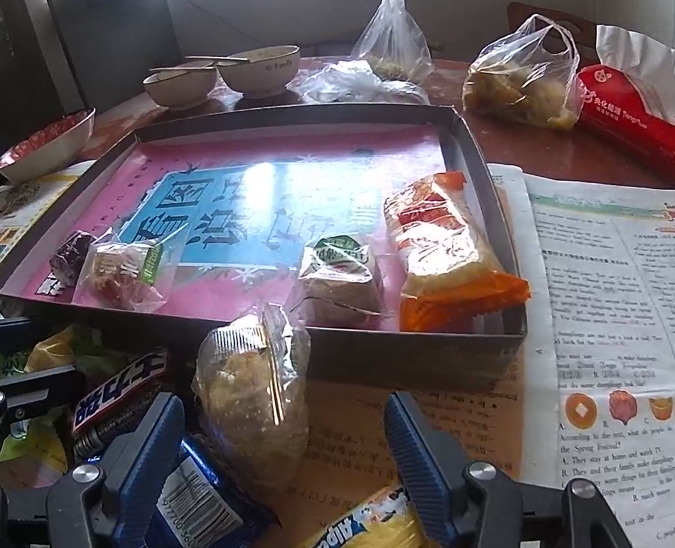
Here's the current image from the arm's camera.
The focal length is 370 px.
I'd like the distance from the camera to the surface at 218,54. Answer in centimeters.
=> The depth is 116 centimeters.
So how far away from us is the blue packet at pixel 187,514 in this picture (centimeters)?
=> That's 9 centimeters.
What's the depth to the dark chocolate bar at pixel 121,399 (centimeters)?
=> Approximately 13 centimeters.
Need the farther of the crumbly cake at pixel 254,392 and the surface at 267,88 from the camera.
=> I'd go with the surface at 267,88.
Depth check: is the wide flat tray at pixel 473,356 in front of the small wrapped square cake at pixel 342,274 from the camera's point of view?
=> Yes
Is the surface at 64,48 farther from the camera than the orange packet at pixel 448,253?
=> Yes
